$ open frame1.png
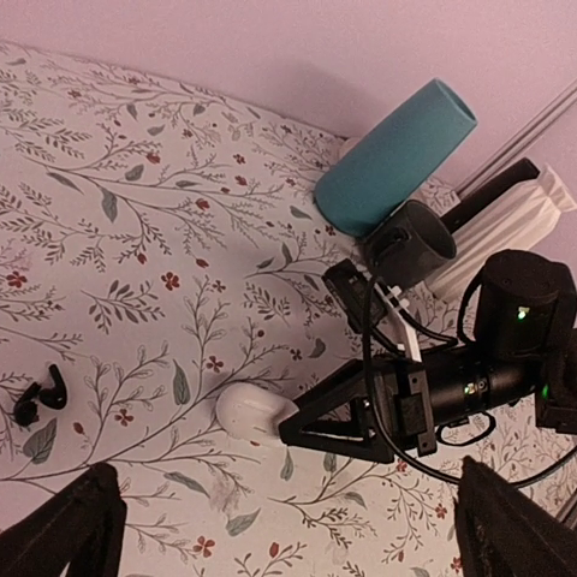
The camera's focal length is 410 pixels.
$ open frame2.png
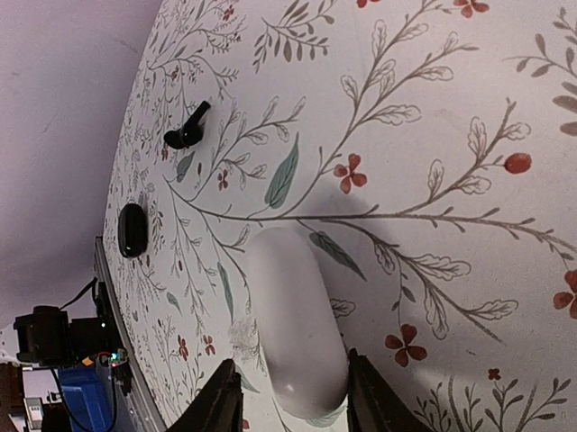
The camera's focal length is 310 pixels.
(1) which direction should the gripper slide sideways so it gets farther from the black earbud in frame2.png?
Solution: Right.
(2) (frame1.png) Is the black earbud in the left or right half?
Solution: Left.
